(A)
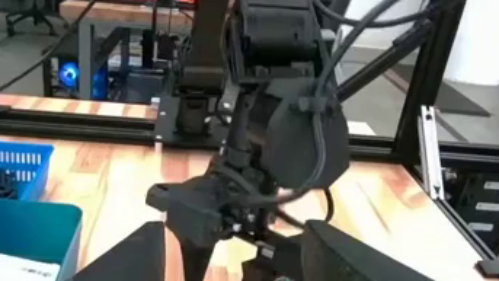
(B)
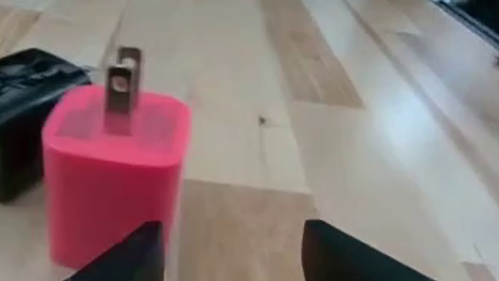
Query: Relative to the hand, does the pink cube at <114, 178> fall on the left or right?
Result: left
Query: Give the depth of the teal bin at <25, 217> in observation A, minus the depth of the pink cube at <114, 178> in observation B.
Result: 15.1 inches
